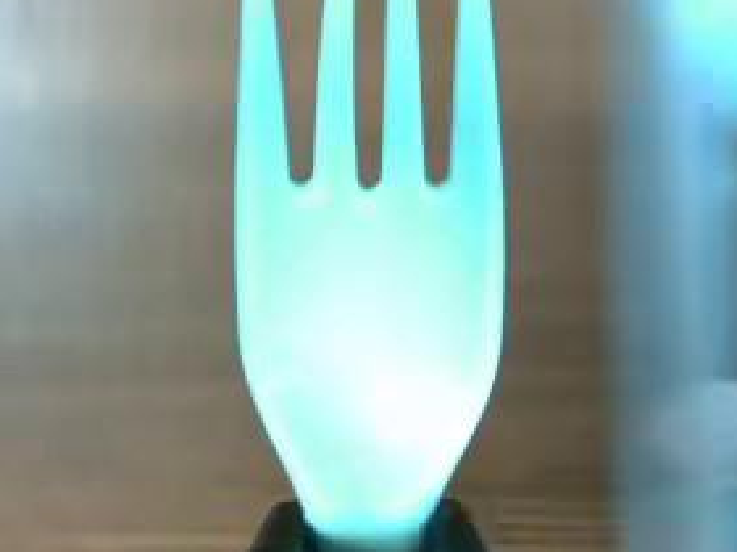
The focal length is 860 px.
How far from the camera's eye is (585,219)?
25.1cm

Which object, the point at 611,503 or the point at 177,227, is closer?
the point at 177,227

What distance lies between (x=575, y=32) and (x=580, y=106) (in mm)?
21

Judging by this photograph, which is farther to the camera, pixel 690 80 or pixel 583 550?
pixel 583 550

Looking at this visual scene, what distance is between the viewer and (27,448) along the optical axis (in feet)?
0.865

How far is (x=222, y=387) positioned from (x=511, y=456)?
91 millimetres

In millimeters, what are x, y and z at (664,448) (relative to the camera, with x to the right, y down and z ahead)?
(92, 53, 266)

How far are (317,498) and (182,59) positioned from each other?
0.578 feet

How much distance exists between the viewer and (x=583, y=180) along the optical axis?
0.248 m

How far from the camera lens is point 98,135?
24.4 cm

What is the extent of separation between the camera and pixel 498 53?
0.240m

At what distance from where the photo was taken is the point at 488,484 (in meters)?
0.268

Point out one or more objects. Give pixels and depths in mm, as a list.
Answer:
- container [669, 421]: 264 mm

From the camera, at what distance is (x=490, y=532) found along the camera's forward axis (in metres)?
0.272

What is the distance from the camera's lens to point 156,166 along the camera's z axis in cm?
24.6

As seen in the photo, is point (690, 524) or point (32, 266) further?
point (690, 524)

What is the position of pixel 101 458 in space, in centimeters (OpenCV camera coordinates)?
(-8.2, 5.6, 26.5)

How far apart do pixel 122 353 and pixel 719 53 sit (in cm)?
19.5
